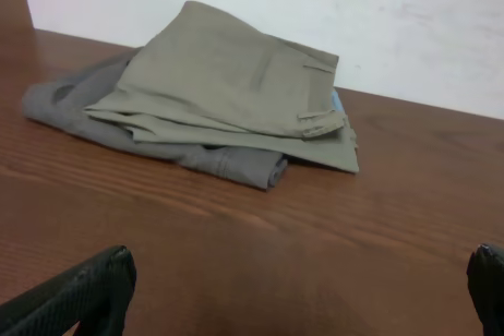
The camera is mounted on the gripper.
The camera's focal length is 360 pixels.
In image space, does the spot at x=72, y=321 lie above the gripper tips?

No.

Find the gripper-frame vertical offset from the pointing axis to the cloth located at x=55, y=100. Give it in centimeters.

Down 5.9 centimeters.

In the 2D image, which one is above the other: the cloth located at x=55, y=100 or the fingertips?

The cloth located at x=55, y=100.

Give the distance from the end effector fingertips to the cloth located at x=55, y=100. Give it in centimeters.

40.8 centimeters.

